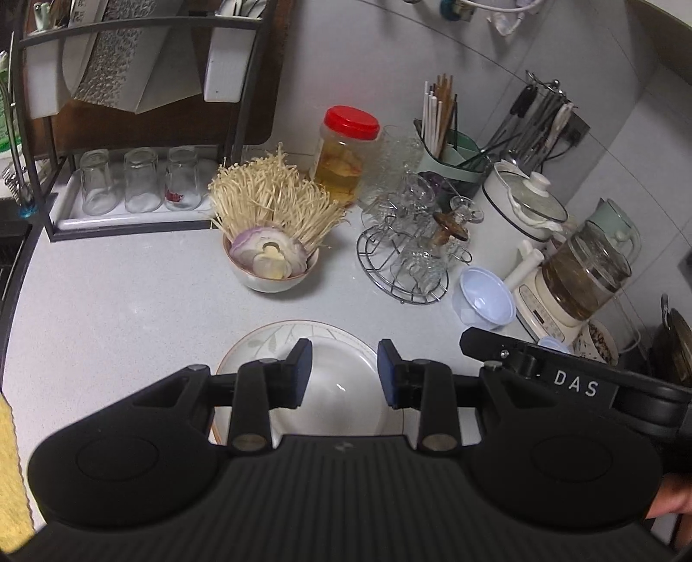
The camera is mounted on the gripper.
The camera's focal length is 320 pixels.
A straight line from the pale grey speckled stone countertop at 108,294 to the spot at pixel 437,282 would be 49 centimetres long.
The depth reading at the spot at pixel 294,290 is 43 centimetres.
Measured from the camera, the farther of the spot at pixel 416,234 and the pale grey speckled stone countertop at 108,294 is the spot at pixel 416,234.
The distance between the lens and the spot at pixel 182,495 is 4 centimetres.
